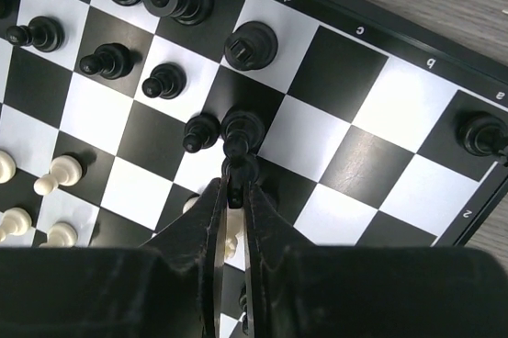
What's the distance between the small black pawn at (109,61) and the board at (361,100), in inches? around 4.3 inches
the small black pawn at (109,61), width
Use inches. around 0.6 inches
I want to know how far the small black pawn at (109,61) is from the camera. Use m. around 0.152 metres
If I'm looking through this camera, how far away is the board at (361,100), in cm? around 15.2 centimetres
